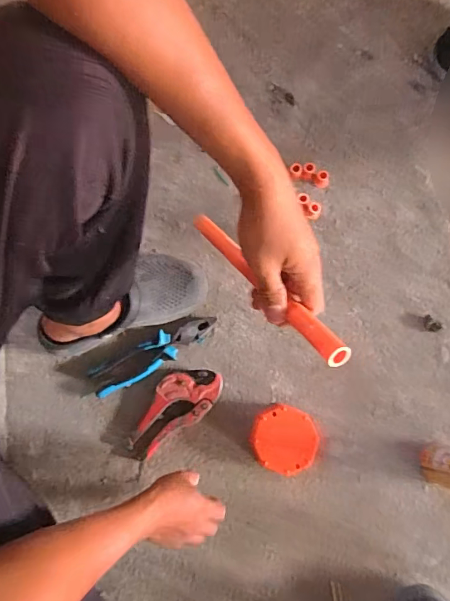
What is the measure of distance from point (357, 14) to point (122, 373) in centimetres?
88.6

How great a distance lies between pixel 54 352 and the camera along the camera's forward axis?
0.719m

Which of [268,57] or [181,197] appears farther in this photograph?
[268,57]

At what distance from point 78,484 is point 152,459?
0.124 metres

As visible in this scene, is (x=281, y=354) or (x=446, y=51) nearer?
(x=281, y=354)

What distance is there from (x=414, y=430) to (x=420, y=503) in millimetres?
114

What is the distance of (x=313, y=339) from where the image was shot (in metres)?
0.377

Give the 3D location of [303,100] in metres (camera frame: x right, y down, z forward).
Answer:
(0.160, -0.409, 0.895)

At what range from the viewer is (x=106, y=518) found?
1.539 ft

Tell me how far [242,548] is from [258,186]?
59.5 cm

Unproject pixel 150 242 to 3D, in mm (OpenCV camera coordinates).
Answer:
(-138, -107, 808)

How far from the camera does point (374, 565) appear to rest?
2.236ft

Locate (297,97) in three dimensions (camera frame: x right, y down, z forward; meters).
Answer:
(0.148, -0.414, 0.895)

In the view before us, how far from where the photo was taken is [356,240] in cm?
81.1

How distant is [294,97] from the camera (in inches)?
34.96

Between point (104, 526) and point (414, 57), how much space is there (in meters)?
0.995

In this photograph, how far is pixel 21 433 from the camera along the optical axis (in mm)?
727

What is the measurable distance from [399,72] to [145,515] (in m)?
0.926

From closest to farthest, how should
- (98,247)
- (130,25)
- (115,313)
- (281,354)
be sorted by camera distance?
(130,25), (98,247), (115,313), (281,354)

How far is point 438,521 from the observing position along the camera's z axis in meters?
0.699

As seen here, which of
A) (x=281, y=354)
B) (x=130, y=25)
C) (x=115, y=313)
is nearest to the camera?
(x=130, y=25)

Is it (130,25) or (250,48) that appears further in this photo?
(250,48)

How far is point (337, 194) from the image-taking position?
2.727ft
